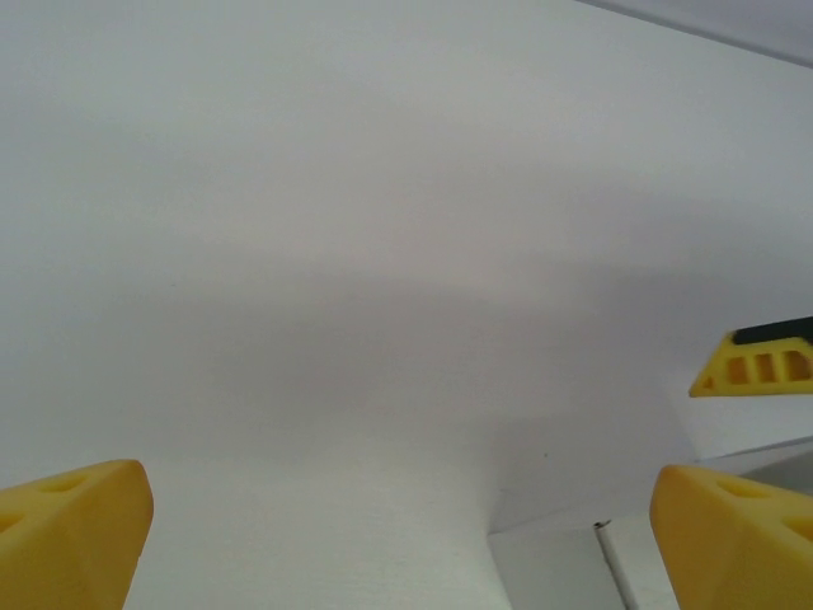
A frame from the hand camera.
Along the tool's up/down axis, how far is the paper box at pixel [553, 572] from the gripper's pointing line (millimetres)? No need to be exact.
Down: 170 mm
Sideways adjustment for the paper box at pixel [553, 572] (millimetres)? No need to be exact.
Right: 76 mm
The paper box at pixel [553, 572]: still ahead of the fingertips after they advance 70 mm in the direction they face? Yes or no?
Yes
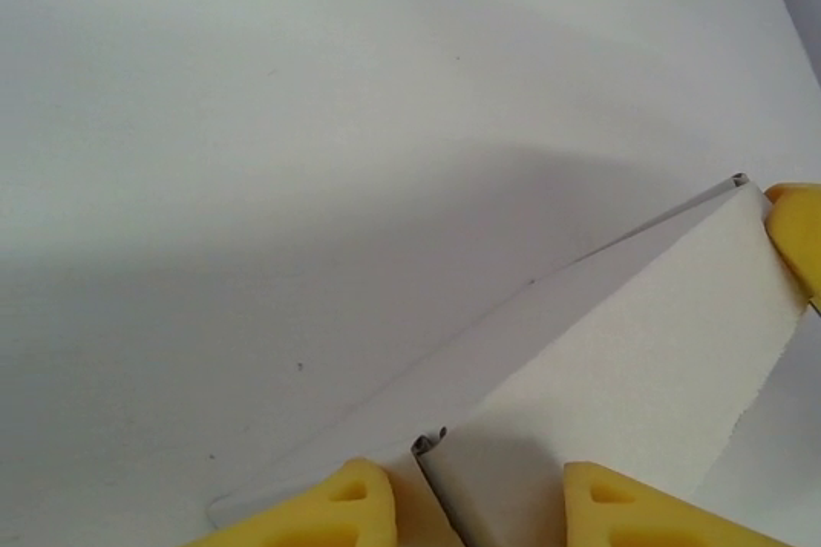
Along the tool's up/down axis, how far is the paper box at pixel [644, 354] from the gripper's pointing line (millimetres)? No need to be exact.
Up: 6 mm
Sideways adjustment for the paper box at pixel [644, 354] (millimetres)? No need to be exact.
Right: 29 mm
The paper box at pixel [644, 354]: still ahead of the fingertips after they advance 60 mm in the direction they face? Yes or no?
No
